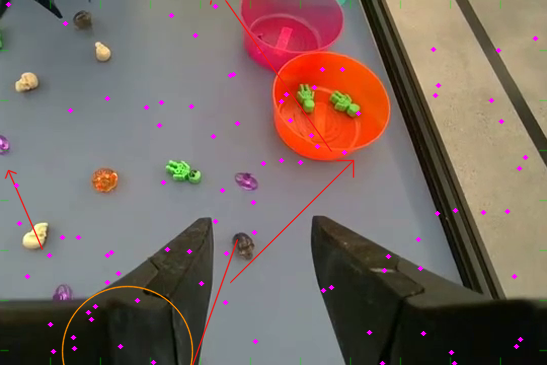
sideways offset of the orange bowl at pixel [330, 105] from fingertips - 103 millimeters to the right
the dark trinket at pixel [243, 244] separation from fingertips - 189 millimeters
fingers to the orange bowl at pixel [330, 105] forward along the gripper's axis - 283 millimeters
